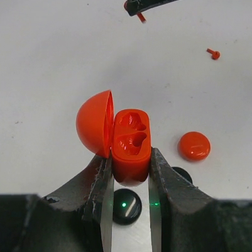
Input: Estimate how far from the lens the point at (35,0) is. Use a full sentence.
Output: The estimated depth of the point at (35,0) from the camera is 590 mm.
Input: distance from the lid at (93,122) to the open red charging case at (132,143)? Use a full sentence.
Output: The segment joining the lid at (93,122) and the open red charging case at (132,143) has a length of 26 mm.
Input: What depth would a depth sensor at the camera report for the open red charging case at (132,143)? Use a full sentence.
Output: From the viewpoint of this photo, the open red charging case at (132,143) is 133 mm away.
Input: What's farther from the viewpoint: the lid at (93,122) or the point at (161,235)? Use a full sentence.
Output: Between the lid at (93,122) and the point at (161,235), the greater distance from the camera belongs to the lid at (93,122).
